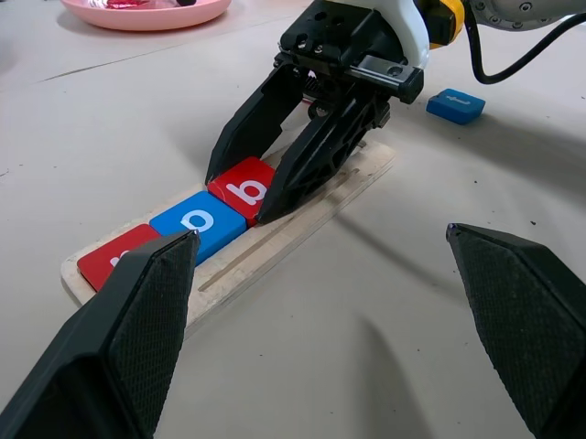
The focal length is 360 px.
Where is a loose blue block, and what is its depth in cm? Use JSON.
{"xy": [455, 103], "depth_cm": 25.5}
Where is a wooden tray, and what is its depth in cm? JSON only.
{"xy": [303, 220], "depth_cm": 17.3}
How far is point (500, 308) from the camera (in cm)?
7.9
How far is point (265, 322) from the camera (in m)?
0.136
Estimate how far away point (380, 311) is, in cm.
14.2
